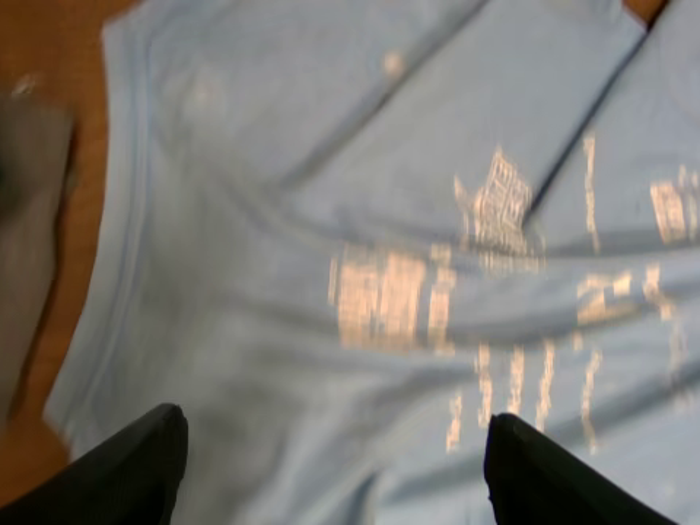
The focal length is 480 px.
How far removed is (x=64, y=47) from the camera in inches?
9.69

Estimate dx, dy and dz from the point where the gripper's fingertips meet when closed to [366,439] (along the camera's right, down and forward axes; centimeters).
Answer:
(1.3, 7.6, 19.8)

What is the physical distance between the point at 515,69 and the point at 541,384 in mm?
203

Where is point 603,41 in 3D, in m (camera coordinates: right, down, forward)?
(0.163, -0.143, 0.307)

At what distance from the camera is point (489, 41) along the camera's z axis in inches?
11.50

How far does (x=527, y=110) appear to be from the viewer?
0.300m

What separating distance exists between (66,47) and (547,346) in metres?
0.334

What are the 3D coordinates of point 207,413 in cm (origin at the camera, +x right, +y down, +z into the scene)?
(-8.3, 8.8, 27.3)

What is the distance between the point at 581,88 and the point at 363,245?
17.5 centimetres

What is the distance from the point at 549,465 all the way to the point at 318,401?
0.744 feet

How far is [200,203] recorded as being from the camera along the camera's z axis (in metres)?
0.265

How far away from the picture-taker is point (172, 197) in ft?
0.858

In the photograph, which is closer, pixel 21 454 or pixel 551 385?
pixel 21 454

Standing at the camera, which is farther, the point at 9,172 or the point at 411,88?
the point at 411,88

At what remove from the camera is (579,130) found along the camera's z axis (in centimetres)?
30.9

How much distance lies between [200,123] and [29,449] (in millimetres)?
204

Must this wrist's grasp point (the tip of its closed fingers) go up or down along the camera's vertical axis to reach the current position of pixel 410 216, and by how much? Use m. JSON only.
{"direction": "up", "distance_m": 0.062}

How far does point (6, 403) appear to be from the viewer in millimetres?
226

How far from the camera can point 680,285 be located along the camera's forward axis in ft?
1.084

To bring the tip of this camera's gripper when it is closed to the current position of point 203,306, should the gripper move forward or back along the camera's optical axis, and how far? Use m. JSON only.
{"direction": "forward", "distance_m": 0.173}

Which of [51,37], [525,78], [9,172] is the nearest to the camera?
[9,172]

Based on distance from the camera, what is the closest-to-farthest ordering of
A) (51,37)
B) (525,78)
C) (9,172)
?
(9,172) → (51,37) → (525,78)

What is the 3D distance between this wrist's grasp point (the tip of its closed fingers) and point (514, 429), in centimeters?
3.4

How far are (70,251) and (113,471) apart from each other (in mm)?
224

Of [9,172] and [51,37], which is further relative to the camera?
[51,37]

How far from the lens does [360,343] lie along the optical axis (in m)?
0.288

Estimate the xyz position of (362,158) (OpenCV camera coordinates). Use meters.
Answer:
(0.007, -0.062, 0.281)
